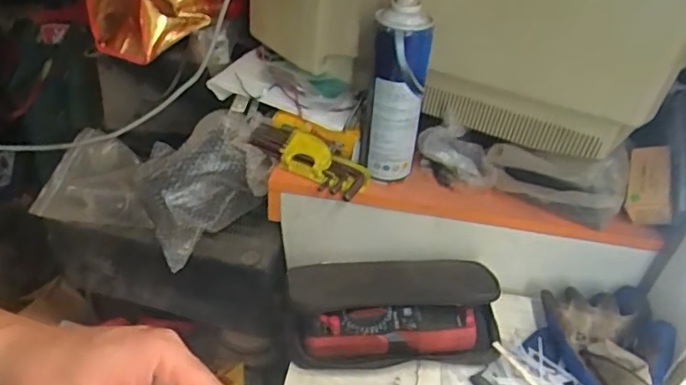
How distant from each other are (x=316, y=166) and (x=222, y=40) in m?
0.248

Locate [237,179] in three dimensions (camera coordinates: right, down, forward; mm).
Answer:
(-138, -17, 695)

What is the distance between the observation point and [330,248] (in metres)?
0.687

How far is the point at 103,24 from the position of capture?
77.9 centimetres

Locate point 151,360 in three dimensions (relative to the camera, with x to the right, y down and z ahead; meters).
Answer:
(-0.100, 0.087, 0.277)

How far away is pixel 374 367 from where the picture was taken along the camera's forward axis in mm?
571

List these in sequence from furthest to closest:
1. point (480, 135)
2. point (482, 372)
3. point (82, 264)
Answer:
1. point (82, 264)
2. point (480, 135)
3. point (482, 372)

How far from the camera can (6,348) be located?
0.266 meters

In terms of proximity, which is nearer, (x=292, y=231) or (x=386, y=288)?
(x=386, y=288)

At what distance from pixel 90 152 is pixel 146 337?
59.6cm

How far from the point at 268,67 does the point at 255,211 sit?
0.204 meters

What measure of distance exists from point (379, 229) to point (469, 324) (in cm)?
16.5

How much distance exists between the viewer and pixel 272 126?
27.09 inches

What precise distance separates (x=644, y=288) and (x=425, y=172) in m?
0.296

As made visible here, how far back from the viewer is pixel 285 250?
2.287ft

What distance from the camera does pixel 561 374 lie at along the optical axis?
0.572 metres

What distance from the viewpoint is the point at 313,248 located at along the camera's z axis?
690 mm

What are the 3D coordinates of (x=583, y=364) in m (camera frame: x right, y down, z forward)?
(0.257, 0.184, 0.567)

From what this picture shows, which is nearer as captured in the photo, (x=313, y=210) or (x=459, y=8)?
(x=313, y=210)

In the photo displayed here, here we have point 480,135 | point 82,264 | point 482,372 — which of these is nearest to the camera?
point 482,372

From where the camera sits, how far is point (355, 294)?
1.887ft

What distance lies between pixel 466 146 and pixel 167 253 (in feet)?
1.329

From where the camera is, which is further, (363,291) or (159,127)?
(159,127)
